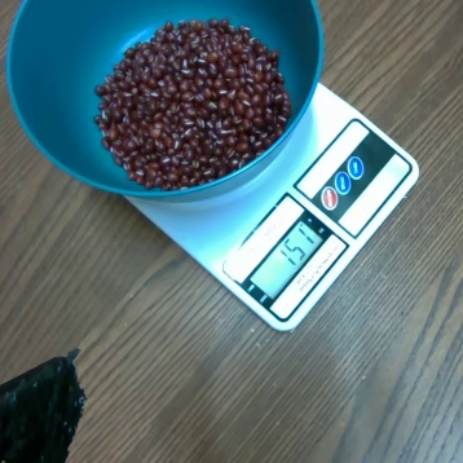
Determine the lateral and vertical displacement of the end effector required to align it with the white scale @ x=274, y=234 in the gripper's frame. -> left by 0.007 meters, then down by 0.052 meters
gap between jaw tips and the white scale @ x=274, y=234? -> 0.188 meters
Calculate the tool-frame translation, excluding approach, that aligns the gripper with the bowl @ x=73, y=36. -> left by 0.131 meters, then up by 0.068 meters
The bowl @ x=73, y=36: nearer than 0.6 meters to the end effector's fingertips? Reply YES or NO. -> YES
